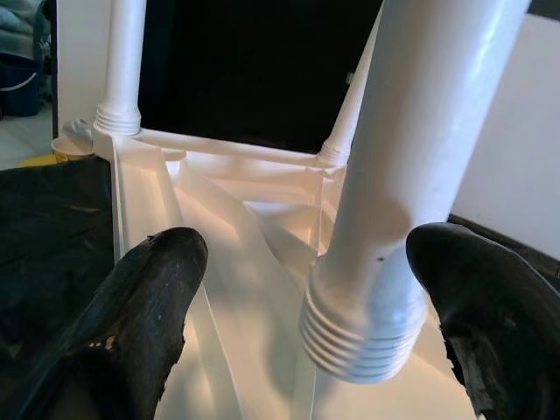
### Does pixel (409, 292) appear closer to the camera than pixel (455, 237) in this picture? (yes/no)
no

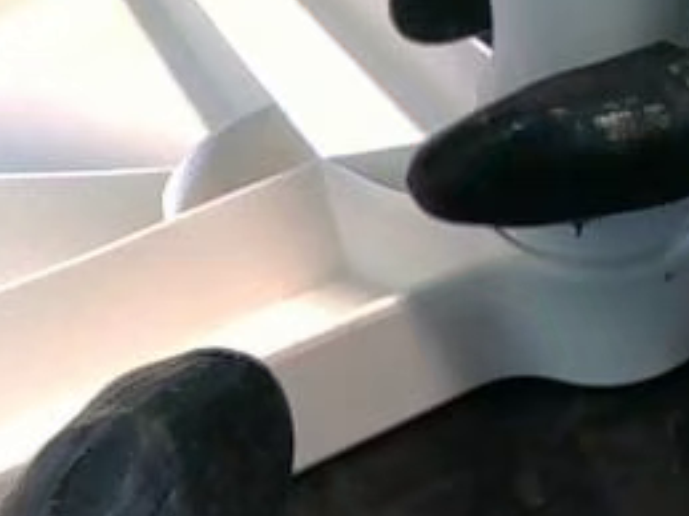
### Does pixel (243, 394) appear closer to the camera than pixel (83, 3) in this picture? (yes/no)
yes

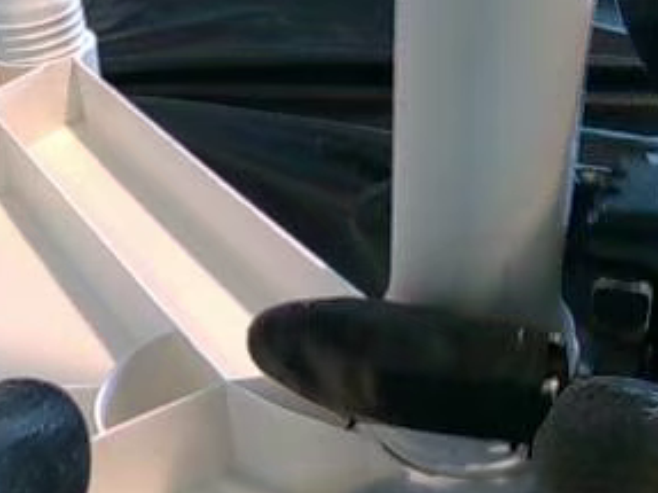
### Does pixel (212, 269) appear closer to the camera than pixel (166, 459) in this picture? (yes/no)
no

